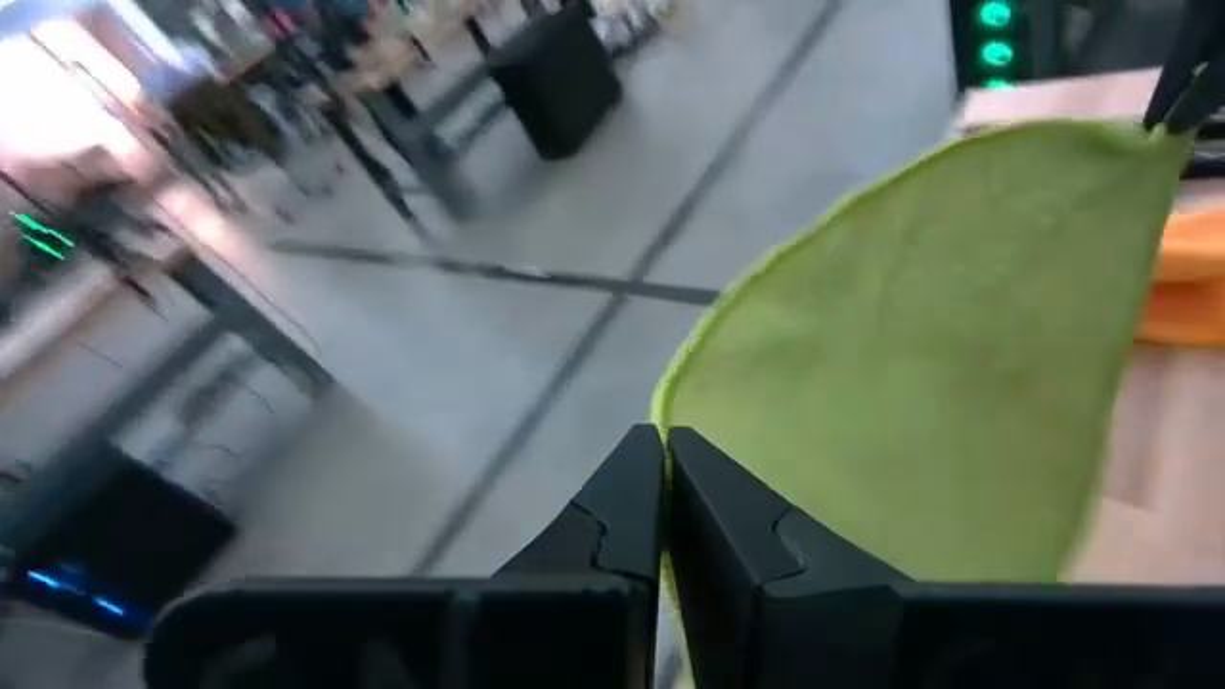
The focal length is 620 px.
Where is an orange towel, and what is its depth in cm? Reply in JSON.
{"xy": [1183, 309], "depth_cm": 43.6}
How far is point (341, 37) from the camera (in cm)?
301.6
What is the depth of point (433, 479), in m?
2.004
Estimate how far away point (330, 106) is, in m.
2.957
